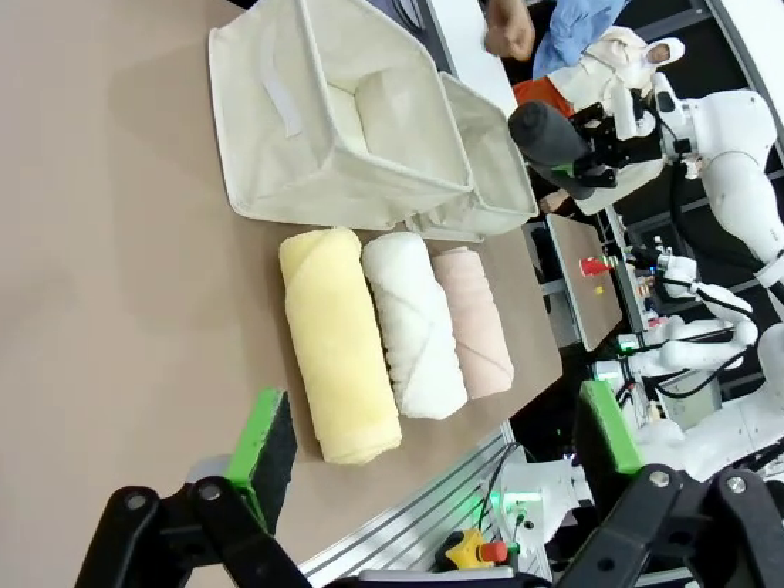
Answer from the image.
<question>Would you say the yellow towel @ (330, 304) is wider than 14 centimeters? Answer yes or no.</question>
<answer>no</answer>
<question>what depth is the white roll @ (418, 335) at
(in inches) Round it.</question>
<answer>22 inches</answer>
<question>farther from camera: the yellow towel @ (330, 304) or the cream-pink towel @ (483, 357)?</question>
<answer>the cream-pink towel</answer>
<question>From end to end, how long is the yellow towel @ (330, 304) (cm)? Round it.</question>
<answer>21 centimeters</answer>
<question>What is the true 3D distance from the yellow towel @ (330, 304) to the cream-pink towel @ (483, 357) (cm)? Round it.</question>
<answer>31 centimeters</answer>
